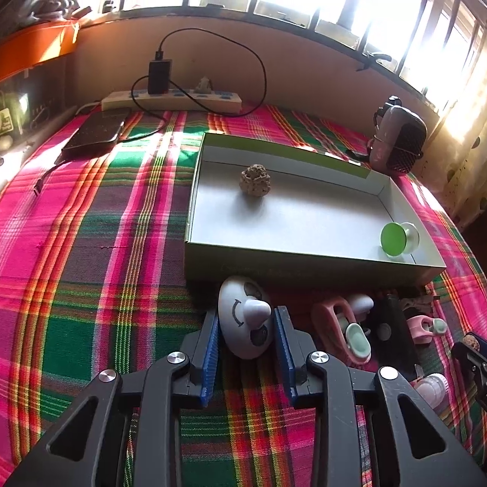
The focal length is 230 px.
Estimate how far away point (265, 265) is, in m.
0.13
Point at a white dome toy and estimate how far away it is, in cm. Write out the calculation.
Location: (242, 306)
Edges: (243, 276), (247, 359)
Apparent size = √((247 − 243)² + (359 − 276)²) = 83 px
Real size ≈ 4.4 cm
Distance = focal length × real size ÷ apparent size = 230 × 4.4 ÷ 83 = 12.2 cm
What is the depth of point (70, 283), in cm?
12.1
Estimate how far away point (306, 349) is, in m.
0.09
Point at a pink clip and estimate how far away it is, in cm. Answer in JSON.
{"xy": [424, 328], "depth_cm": 14.1}
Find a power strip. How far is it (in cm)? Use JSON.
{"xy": [226, 102], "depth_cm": 33.9}
